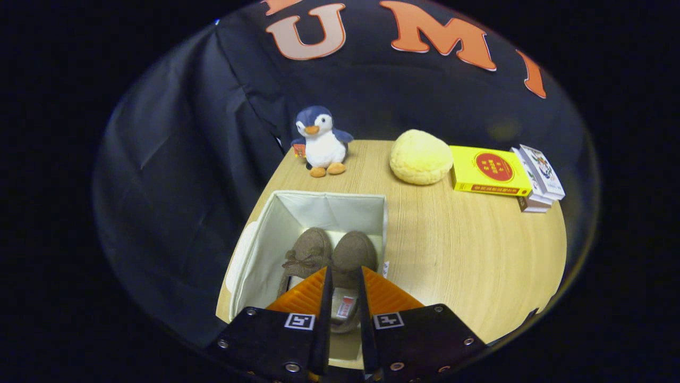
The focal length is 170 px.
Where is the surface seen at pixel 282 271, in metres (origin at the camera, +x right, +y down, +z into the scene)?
(-0.119, 0.156, 0.286)

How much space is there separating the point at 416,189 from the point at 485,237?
0.790ft

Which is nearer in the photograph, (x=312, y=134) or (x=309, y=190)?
(x=312, y=134)

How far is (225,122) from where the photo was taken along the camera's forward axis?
1.952ft

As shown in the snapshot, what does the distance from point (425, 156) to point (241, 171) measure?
2.553 feet

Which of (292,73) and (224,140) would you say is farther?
(224,140)

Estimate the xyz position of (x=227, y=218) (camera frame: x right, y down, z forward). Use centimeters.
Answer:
(-57.4, 11.2, 70.1)

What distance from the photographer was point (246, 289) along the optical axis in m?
0.193

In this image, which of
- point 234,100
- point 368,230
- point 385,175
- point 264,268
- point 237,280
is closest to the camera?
point 237,280

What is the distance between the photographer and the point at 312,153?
1.555 feet

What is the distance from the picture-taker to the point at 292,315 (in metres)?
0.067

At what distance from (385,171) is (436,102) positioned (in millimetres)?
350

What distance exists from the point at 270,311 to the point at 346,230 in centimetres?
28.2

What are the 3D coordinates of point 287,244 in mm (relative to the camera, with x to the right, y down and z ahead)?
(-112, 101, 314)

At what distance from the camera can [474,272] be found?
272mm

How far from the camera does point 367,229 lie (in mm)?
324

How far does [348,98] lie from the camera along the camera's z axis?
0.563 metres

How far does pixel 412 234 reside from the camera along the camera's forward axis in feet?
1.202

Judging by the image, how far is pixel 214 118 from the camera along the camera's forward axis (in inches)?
21.35

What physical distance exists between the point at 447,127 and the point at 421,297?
630 mm

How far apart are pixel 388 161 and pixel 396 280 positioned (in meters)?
0.385

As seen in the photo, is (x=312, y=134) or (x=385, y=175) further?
(x=385, y=175)

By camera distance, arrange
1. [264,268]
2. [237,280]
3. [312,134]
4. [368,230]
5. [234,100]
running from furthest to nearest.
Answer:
[234,100] > [312,134] > [368,230] > [264,268] > [237,280]
